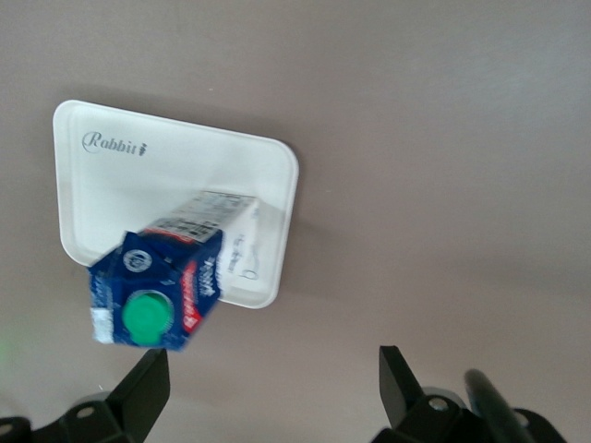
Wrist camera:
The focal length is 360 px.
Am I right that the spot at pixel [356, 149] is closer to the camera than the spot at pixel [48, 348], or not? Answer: yes
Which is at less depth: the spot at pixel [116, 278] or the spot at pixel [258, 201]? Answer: the spot at pixel [116, 278]
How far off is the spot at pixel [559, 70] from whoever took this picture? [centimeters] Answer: 33.3 cm
